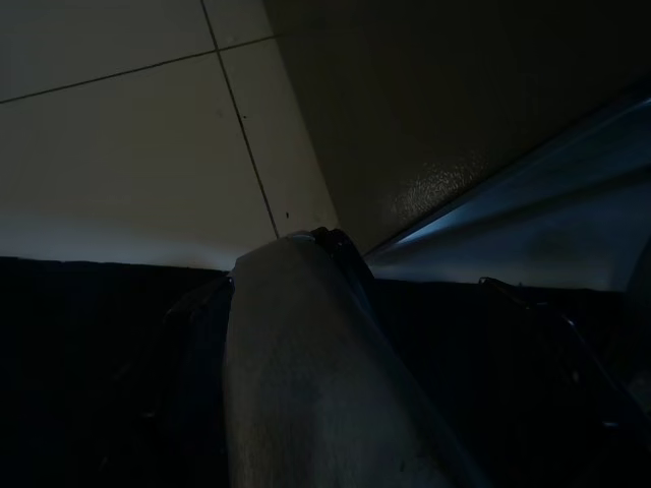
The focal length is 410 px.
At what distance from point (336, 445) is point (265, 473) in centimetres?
1.5

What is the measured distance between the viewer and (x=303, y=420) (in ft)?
0.297

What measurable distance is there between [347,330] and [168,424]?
0.052m

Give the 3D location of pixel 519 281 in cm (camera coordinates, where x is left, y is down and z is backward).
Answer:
(-25.6, 4.9, -53.5)

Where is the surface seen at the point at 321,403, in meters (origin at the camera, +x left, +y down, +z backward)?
(0.001, 0.036, -0.093)

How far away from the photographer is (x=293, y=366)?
102 mm

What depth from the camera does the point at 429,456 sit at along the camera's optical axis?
3.05 inches

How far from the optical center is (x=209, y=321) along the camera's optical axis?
10.3 centimetres

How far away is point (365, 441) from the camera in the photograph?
8.4 centimetres

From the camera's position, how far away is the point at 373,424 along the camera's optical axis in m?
0.087

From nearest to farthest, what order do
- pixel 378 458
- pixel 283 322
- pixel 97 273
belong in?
pixel 378 458, pixel 283 322, pixel 97 273

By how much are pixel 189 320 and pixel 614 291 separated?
0.637 metres

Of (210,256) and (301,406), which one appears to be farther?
(210,256)

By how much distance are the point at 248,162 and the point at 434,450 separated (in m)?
0.475

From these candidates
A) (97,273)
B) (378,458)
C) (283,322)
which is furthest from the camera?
(97,273)

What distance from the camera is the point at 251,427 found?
90 mm

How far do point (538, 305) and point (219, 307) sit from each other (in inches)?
3.21

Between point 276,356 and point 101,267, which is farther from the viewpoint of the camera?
point 101,267

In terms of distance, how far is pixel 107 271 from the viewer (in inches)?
18.32

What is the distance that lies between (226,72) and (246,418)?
0.529m

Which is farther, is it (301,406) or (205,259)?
(205,259)

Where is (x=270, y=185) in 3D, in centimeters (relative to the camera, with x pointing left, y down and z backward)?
(6.8, -7.3, -51.1)

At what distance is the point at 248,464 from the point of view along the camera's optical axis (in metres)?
0.084
